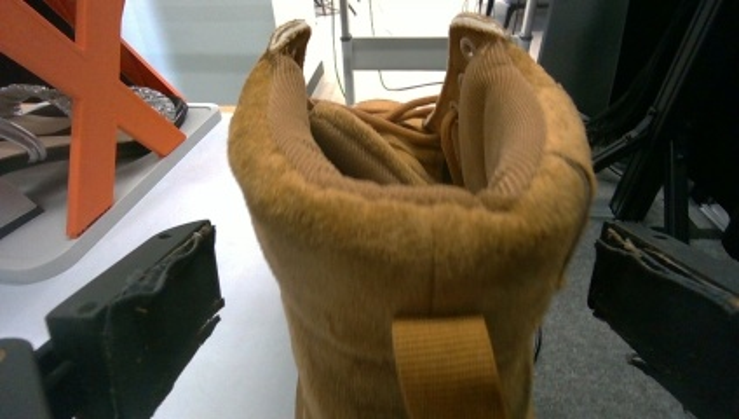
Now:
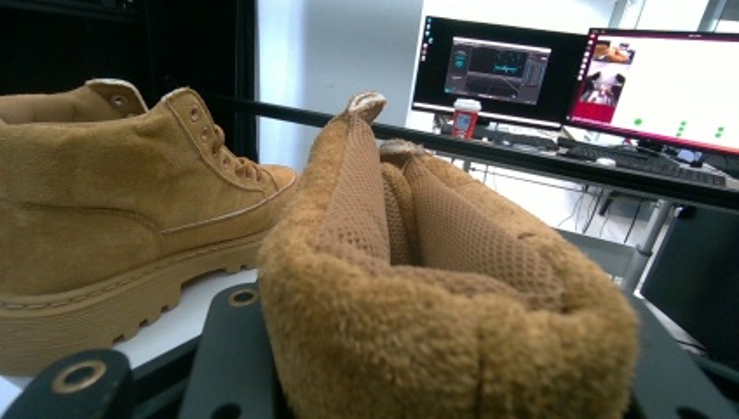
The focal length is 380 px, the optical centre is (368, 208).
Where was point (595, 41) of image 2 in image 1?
out of view
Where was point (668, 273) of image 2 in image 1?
[552, 57]
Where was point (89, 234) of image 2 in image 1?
out of view
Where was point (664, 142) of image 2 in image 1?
out of view
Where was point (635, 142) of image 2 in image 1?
out of view
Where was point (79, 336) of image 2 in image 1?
out of view
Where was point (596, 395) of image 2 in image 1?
on the gripper
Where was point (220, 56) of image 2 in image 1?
out of view
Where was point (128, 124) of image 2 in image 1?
out of view
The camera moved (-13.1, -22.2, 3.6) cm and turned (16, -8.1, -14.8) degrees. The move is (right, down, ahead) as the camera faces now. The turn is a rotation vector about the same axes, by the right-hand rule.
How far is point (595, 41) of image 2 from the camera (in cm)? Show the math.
In image 1: out of view, so can't triangulate
Estimated depth ≈ 136.0 cm
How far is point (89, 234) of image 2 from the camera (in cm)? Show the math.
In image 1: out of view, so can't triangulate
Estimated depth ≈ 20.1 cm
